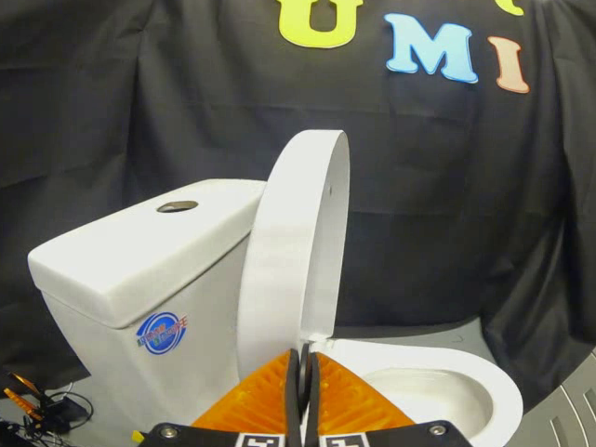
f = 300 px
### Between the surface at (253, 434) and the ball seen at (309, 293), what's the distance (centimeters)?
not in the image

### More than 10 centimetres between the camera and the tank seen at (142, 260)? True or false?
true

### Camera-wise, the flush button or the surface at (315, 60), which is closer?
the flush button

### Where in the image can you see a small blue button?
not found

